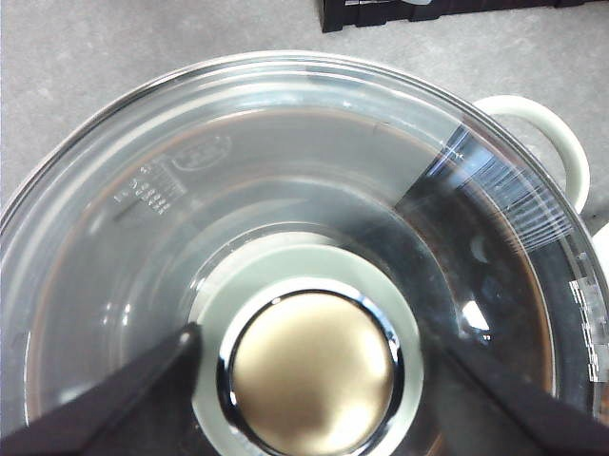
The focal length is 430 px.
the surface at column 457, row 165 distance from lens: 19.1 cm
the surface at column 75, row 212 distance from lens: 17.3 cm
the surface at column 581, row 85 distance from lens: 34.5 cm
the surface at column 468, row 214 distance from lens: 20.4 cm
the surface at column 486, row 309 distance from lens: 22.0 cm
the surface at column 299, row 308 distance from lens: 10.6 cm
